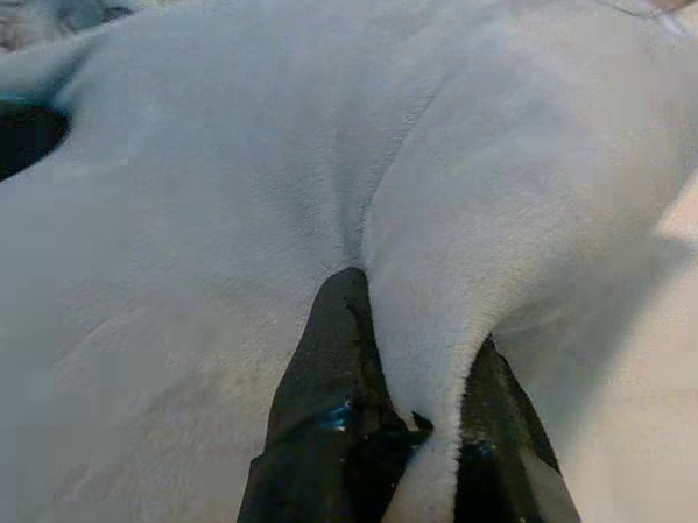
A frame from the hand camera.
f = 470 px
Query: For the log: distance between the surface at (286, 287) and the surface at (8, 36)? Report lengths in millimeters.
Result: 245 millimeters.
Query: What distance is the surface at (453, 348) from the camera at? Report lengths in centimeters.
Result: 6 centimeters.
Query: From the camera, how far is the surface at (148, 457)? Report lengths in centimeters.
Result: 8 centimeters.
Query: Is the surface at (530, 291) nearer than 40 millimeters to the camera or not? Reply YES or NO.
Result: NO.
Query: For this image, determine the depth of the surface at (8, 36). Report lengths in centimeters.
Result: 24 centimeters.
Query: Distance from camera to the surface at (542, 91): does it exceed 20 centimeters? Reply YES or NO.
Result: NO.
